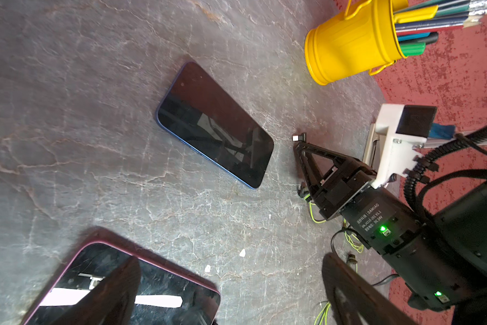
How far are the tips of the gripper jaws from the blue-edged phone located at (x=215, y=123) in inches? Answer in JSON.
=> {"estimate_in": 5.3}
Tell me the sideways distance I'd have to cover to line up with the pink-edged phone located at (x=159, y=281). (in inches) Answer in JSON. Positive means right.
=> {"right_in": -2.5}
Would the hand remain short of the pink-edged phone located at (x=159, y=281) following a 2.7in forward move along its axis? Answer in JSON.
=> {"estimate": false}
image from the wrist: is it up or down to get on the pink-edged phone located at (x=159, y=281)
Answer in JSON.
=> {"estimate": "down"}
